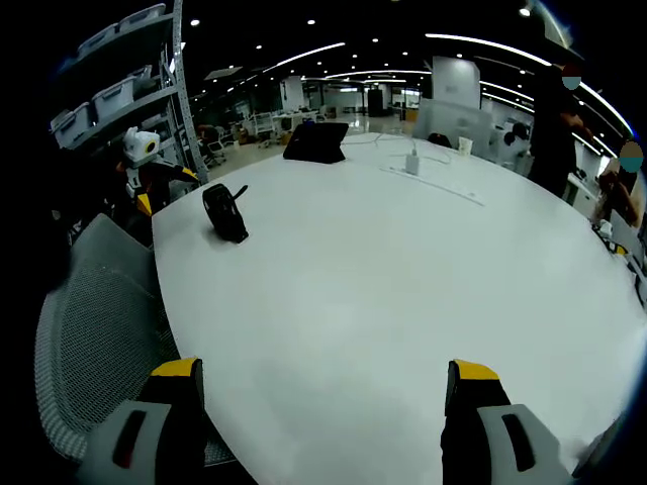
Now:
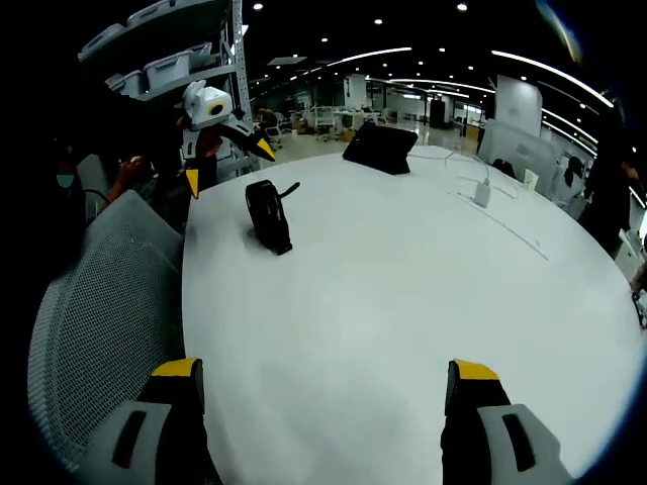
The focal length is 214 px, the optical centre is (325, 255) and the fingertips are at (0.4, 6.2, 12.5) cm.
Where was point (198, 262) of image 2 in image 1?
[170, 266]
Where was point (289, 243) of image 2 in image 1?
[245, 231]
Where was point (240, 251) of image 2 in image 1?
[205, 248]
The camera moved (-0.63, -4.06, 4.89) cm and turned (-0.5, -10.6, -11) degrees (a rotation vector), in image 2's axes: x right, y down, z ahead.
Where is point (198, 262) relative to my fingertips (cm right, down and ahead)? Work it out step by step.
In image 1: (170, 266)
Lens distortion: too large to triangulate
Depth by eye ~ 28.9 cm
Right of the camera ~ -19.5 cm
Down from the camera ~ 1.1 cm
Offset = (right, down, depth) - fingertips = (-19.5, 1.1, 28.9) - (0.4, 6.2, 12.5) = (-19.9, -5.1, 16.4) cm
If I closed now, would that point be between the fingertips? no
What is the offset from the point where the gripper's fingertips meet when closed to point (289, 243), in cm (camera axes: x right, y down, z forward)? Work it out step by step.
In image 1: (245, 231)
Lens distortion: small
With the camera's turn undone = (245, 231) rotated by (0.5, 10.6, 11) degrees = (293, 220)
Disparity in y = 220 - 243 = -23 px
Pixels from centre = 220 - 255 = -35 px
Depth = (focal length * move down - pixels from centre * move ahead) / disparity = (214 * (-4.06) - (-35) * 4.89) / (-23) = (-868.84 - (-171.15)) / (-23) = -697.69 / (-23) = 30.3 cm
Right of the camera = (x - centre x) * depth / focal length = (289 - 325) * 30.3 / 214 = -5.1 cm
Down from the camera = (y - centre y) * depth / focal length = (243 - 255) * 30.3 / 214 = -1.7 cm
Offset = (right, down, depth) - fingertips = (-5.1, -1.7, 30.3) - (0.4, 6.2, 12.5) = (-5.5, -7.9, 17.8) cm
If I closed now, would that point be between the fingertips? no
